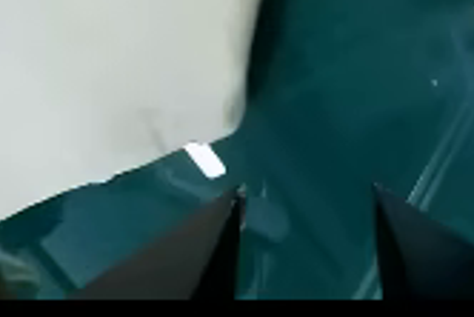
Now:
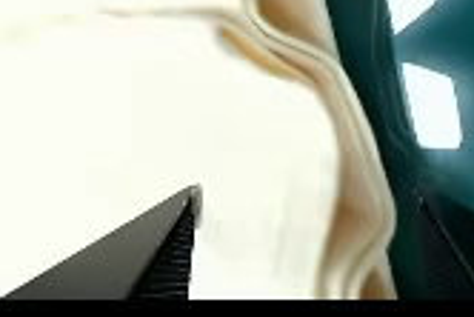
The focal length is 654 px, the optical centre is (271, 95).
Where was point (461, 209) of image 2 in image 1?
on the gripper
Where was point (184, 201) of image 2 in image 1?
on the gripper
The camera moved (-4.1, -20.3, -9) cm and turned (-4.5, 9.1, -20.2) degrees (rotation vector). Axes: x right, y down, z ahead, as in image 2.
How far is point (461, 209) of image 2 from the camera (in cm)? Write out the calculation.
In image 1: it moves with the camera, so can't triangulate
Depth by eye: about 16.8 cm
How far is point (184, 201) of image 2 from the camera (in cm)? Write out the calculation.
In image 1: it moves with the camera, so can't triangulate
Depth by eye: about 18.0 cm
